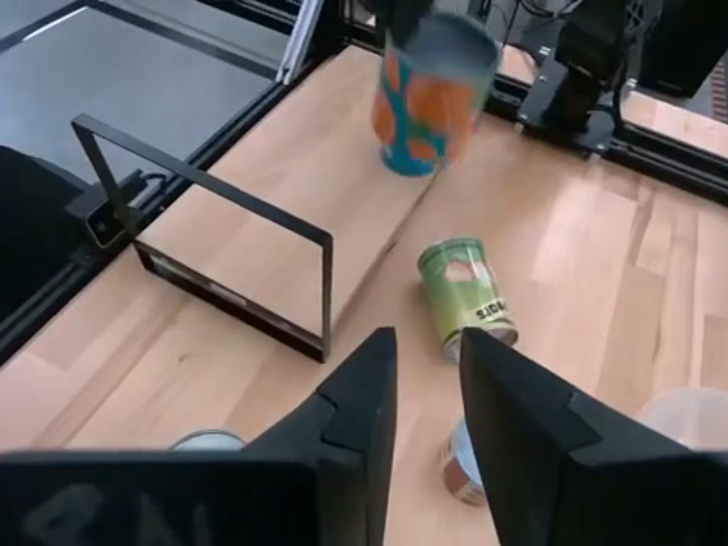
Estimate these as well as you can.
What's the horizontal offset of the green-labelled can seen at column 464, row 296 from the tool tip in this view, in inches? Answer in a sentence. The lateral shift required before the jaws line up with the green-labelled can seen at column 464, row 296 is 2.3 in right.
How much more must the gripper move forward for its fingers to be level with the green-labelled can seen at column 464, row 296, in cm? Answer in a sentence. Only counting the approach direction, the green-labelled can seen at column 464, row 296 is forward of the fingertip plane by 29.4 cm.
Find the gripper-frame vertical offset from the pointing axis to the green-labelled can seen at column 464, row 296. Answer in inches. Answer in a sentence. The gripper's vertical error to the green-labelled can seen at column 464, row 296, expressed in its own frame, is 4.4 in down.
